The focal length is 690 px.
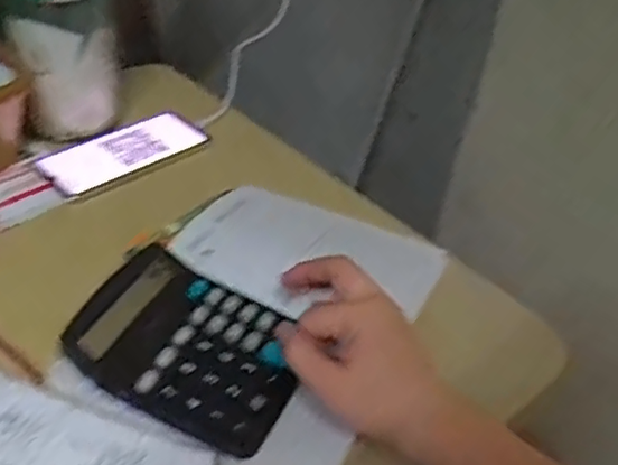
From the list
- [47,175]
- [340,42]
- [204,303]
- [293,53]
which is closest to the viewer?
[204,303]

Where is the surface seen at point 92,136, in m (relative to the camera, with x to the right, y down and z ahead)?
(-0.211, -0.094, 0.669)

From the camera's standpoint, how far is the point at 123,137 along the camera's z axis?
66.9cm

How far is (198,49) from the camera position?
60.48 inches

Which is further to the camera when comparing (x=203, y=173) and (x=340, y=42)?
(x=340, y=42)

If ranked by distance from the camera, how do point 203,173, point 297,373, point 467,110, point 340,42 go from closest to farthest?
point 297,373
point 203,173
point 467,110
point 340,42

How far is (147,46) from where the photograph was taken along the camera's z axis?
1.64 metres

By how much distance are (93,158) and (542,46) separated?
1.511 ft

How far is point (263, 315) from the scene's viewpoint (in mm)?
491

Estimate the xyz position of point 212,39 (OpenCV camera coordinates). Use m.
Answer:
(-0.207, -0.411, 1.468)

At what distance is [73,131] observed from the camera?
66.6cm

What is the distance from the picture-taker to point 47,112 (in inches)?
24.94

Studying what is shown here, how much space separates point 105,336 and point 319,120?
106.6 cm

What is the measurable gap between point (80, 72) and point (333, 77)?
0.74 metres

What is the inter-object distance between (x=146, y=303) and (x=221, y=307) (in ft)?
0.17

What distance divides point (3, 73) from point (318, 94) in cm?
85.4

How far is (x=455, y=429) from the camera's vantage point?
0.42m

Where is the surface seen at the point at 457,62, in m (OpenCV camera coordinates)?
(0.218, -0.250, 1.013)

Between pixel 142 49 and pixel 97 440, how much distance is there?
4.591 ft

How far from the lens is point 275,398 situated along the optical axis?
1.433 ft

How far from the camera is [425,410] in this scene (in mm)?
424

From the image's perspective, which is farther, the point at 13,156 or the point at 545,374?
the point at 13,156

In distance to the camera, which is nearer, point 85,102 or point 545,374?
point 545,374
